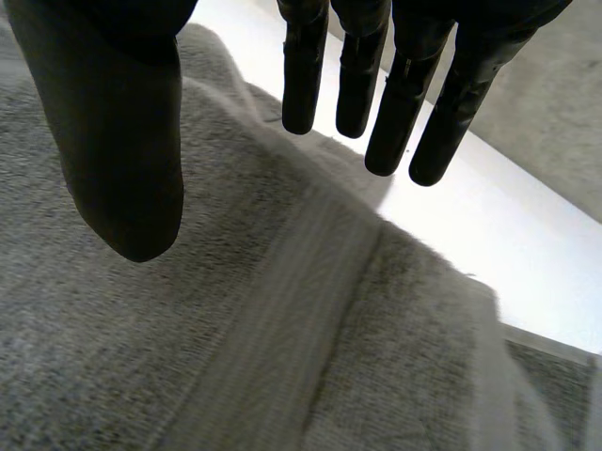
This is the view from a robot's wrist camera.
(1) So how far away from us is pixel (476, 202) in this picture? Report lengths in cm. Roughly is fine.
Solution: Approx. 42 cm.
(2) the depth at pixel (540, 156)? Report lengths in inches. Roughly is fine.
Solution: Approx. 21 in.
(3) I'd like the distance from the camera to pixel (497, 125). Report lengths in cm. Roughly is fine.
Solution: Approx. 57 cm.
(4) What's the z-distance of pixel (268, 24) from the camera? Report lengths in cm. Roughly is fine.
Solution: Approx. 61 cm.
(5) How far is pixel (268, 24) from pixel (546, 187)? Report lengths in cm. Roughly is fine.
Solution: Approx. 50 cm.
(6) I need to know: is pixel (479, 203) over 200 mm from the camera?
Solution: Yes.
